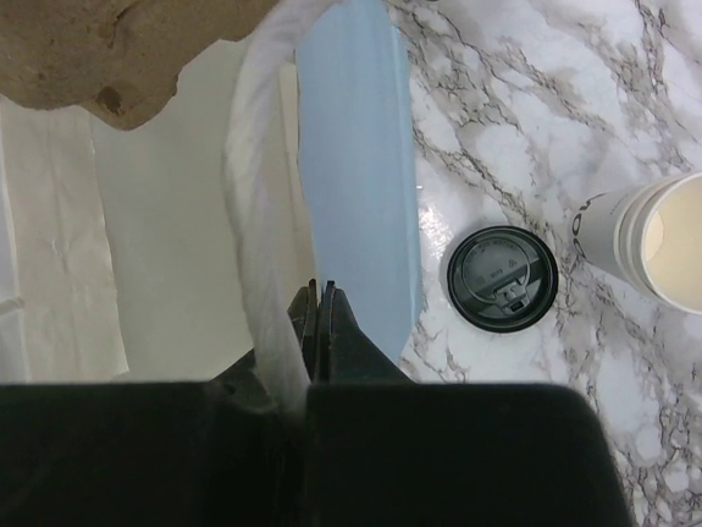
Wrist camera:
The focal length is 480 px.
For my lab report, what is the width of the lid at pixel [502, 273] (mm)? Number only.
92
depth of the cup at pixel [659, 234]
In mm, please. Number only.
342
